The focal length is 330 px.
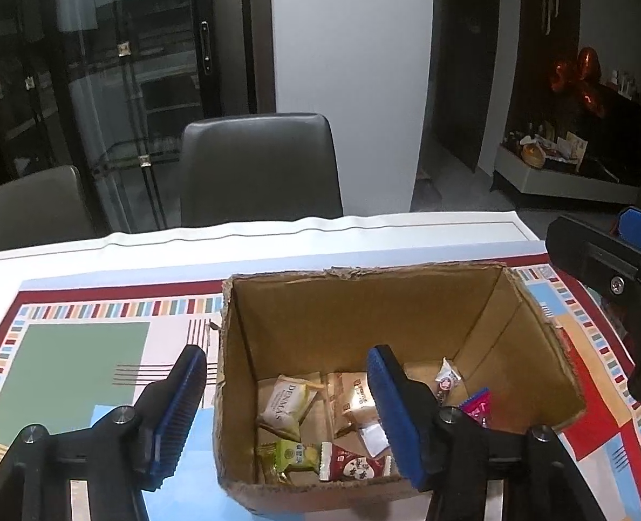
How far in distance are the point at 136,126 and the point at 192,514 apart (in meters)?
1.38

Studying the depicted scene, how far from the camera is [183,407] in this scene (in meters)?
0.09

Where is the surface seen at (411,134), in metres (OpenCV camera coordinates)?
(0.376, -0.508, 1.243)

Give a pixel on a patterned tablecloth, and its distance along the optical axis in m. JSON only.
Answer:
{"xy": [86, 369], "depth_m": 0.308}

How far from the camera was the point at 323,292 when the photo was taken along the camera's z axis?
0.24 metres

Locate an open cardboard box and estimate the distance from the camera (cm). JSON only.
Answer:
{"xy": [527, 315], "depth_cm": 22.4}

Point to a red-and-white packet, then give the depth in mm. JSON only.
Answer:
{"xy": [352, 466], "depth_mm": 234}

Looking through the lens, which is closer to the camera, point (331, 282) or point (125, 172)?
point (331, 282)

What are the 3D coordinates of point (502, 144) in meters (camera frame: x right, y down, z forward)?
(1.364, -0.852, 2.093)

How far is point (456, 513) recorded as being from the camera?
0.164ft

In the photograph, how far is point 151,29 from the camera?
902mm

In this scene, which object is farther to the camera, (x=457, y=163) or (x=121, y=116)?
(x=457, y=163)

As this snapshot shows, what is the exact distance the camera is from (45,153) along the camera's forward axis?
1119 mm

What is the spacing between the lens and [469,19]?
82.69 inches

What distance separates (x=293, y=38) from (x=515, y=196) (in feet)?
6.26

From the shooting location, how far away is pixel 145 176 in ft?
4.19

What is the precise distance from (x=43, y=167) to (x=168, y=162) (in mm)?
707

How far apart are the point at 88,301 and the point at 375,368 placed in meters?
0.45

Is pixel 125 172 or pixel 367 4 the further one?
pixel 125 172

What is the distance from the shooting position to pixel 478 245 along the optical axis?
20.89 inches
